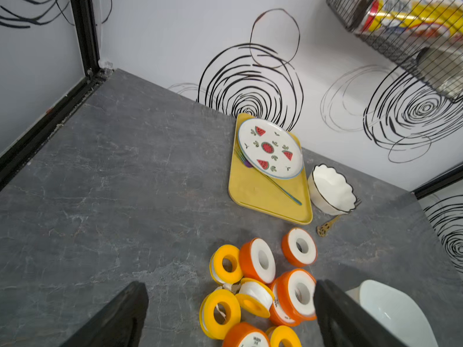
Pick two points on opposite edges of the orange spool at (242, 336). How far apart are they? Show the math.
Actual size ≈ 6.0 cm
Opposite edges: (225, 336), (267, 336)
Size in the image = 267 − 225 = 42 px
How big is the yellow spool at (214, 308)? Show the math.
Actual size ≈ 5.4 cm
Opposite edges: (204, 299), (232, 326)
Size in the image = √((232 − 204)² + (326 − 299)²) = 39 px
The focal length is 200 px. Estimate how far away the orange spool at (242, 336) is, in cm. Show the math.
Depth = focal length × actual size ÷ size in the image = 200 × 6.0 ÷ 42 = 28.6 cm
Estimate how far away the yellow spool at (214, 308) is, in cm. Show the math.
Depth = focal length × actual size ÷ size in the image = 200 × 5.4 ÷ 39 = 27.7 cm
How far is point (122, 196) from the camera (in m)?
0.347
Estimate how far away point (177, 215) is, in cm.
36.6
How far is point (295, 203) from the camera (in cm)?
49.3
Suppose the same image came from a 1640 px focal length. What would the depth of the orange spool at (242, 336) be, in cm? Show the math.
Depth = focal length × actual size ÷ size in the image = 1640 × 6.0 ÷ 42 = 234.3 cm
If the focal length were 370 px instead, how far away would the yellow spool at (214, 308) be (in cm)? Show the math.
Depth = focal length × actual size ÷ size in the image = 370 × 5.4 ÷ 39 = 51.2 cm
